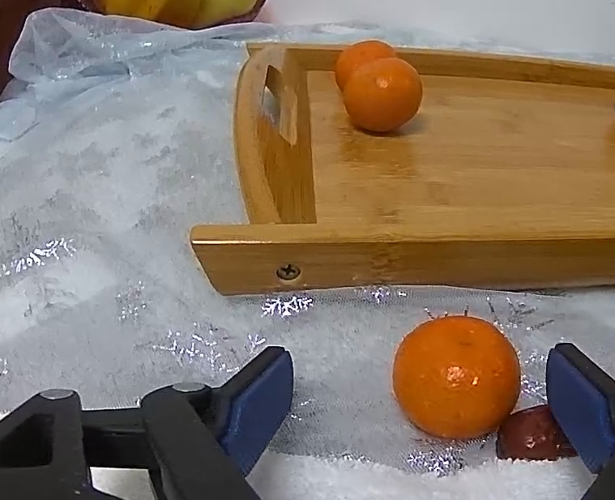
What's the depth to pixel (463,200)?
10.1 inches

Distance from camera to pixel (451,141): does it exceed 20 inches? Yes or no?
no

For this photo, is pixel (586,108) or pixel (361,96) closer to the camera?
pixel (361,96)

Work out how far pixel (538,348) is from the camera's viewpoint.
7.5 inches

Pixel (301,472) or pixel (517,293): which one is farther away from the camera?
pixel (517,293)

